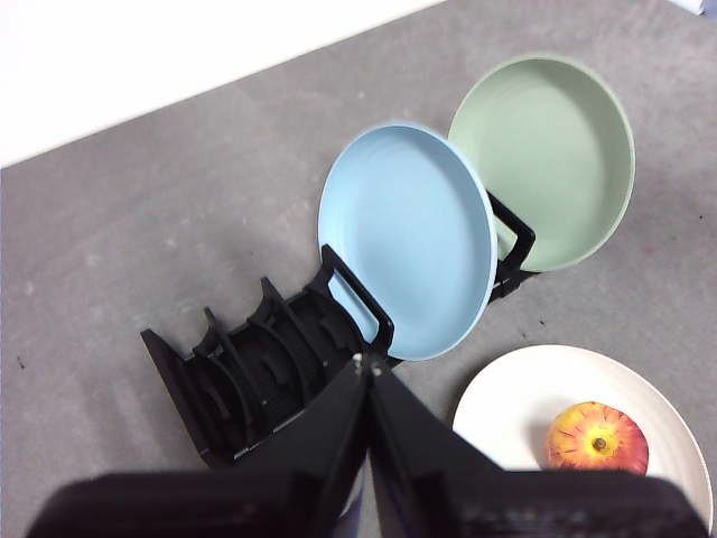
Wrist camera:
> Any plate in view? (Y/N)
Y
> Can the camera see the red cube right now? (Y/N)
N
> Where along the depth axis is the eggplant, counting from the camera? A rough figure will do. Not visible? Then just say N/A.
N/A
